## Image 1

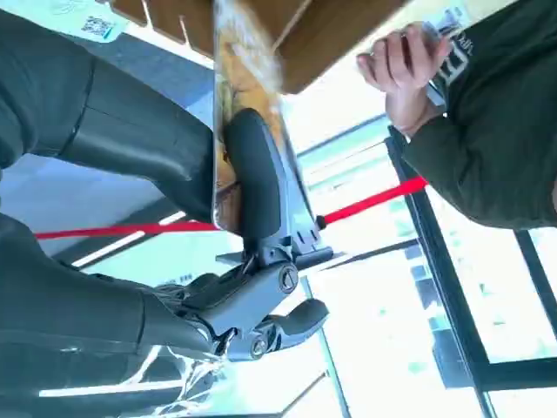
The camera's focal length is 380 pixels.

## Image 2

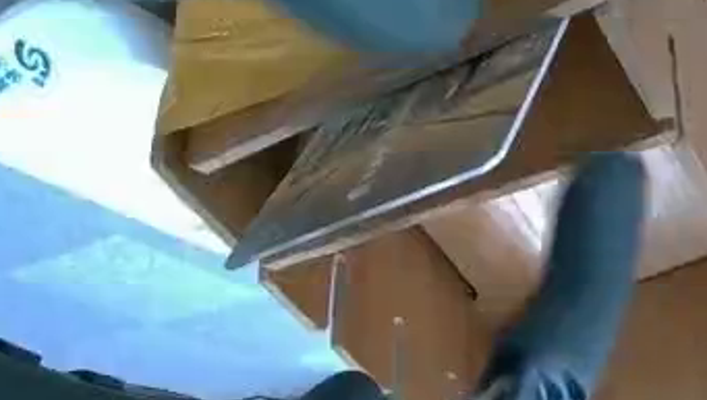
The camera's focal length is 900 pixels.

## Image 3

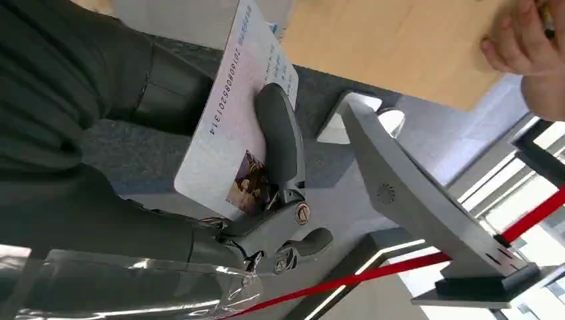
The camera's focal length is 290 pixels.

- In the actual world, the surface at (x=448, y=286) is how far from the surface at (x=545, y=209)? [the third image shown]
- 540 millimeters
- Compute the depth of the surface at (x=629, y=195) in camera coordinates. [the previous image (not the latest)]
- 153 millimeters
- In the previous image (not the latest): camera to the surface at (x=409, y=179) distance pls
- 134 millimeters
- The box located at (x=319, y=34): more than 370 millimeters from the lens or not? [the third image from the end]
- no
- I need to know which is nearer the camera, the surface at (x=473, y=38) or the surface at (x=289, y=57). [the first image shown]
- the surface at (x=289, y=57)
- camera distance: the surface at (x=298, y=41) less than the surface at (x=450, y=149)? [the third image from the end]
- yes
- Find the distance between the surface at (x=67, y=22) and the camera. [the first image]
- 278 millimeters
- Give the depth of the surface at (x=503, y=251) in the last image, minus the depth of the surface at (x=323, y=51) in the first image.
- 775 millimeters
